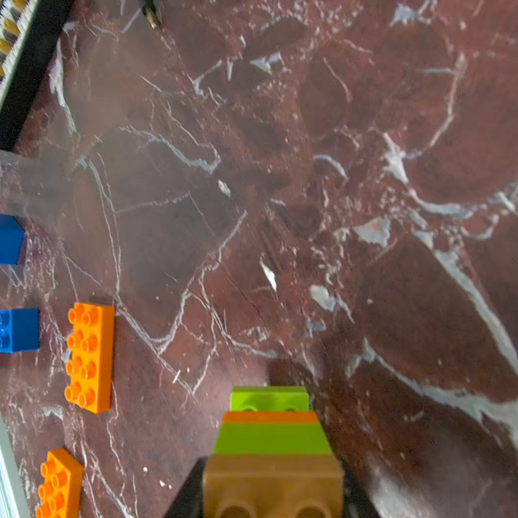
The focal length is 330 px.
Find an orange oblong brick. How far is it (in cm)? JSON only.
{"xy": [234, 416], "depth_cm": 10.8}
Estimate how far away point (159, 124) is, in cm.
19.3
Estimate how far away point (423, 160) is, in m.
0.118
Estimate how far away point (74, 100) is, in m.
0.244
